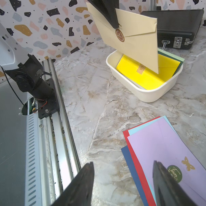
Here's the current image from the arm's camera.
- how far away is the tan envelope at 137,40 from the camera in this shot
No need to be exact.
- around 23 centimetres
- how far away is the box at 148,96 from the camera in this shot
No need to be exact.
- around 30 centimetres
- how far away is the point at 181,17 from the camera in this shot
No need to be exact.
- around 43 centimetres
